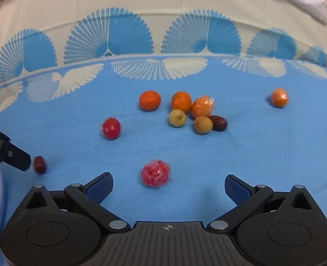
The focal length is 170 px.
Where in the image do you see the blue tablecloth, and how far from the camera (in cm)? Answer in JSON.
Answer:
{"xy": [274, 155], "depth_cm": 19.9}

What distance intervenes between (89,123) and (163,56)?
0.32 metres

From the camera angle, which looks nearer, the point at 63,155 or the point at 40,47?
the point at 63,155

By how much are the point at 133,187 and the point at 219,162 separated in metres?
0.11

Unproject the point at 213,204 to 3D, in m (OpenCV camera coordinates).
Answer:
(0.051, 0.073, 0.160)

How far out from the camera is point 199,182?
0.598 ft

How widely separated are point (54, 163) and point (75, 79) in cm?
28.7

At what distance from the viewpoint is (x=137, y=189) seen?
180 mm

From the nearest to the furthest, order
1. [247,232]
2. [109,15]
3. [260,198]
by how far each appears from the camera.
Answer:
[247,232] → [260,198] → [109,15]

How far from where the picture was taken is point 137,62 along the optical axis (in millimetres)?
448

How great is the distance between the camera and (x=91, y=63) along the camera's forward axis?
1.466ft

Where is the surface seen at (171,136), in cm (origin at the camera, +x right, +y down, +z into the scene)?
(1.1, 0.5, 23.9)

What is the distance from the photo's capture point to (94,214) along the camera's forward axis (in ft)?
0.20

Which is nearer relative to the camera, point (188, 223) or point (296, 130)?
point (188, 223)

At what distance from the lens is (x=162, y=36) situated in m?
0.45

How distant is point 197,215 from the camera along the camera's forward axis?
15.3 centimetres

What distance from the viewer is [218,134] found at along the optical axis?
23.8cm

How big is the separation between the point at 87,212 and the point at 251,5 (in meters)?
0.67
